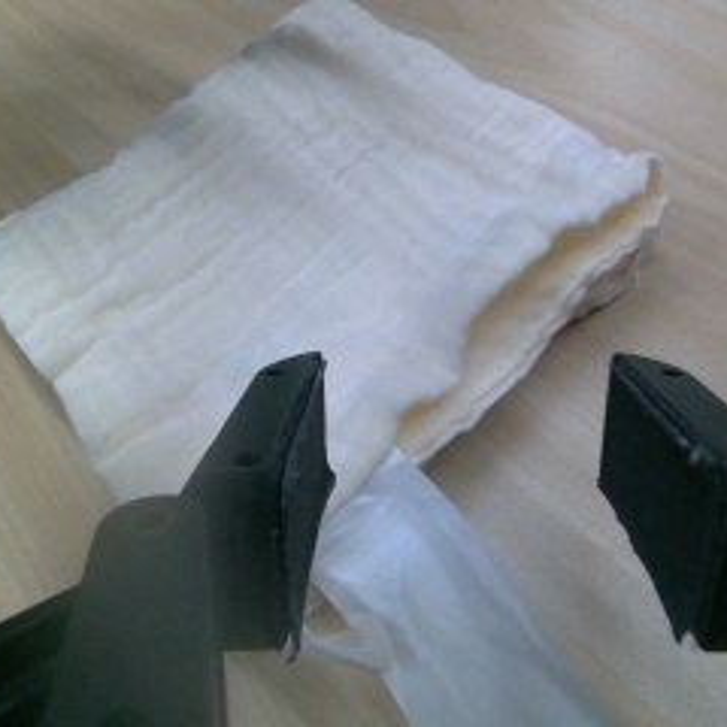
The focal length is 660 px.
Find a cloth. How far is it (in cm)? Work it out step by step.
Position in the image: (343, 240)
Endpoints: (80, 434), (538, 107)
Span in pixels = √((538 − 80)² + (434 − 107)²) = 563 px
True span ≈ 14.3 cm
Depth = focal length × true span / span in pixels = 660 × 14.3 / 563 = 16.8 cm
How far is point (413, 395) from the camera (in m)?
0.14
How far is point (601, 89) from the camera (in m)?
0.20
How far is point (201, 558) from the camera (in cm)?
6.1
